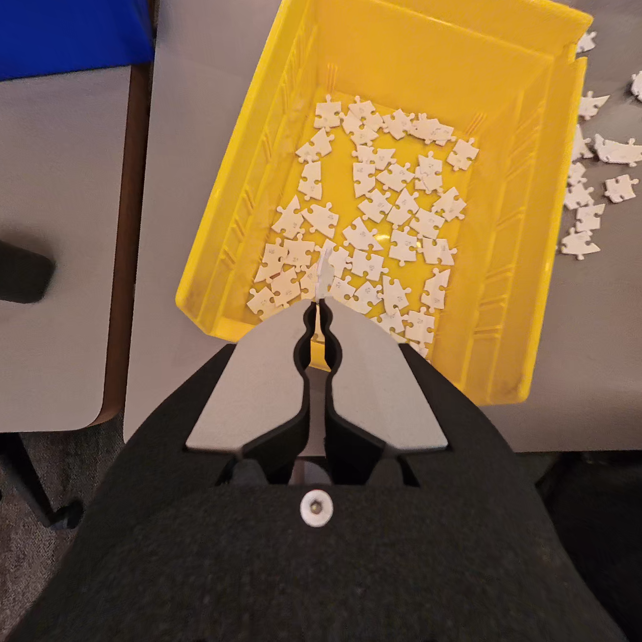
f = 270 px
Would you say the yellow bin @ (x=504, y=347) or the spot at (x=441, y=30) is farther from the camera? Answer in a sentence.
The more distant is the spot at (x=441, y=30).
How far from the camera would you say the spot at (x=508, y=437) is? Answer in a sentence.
It's roughly 255 mm from the lens.
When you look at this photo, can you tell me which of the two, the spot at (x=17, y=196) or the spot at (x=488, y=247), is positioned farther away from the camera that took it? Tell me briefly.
the spot at (x=17, y=196)
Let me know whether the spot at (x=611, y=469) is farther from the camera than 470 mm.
no
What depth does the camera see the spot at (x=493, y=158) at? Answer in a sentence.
I'd estimate 255 mm.
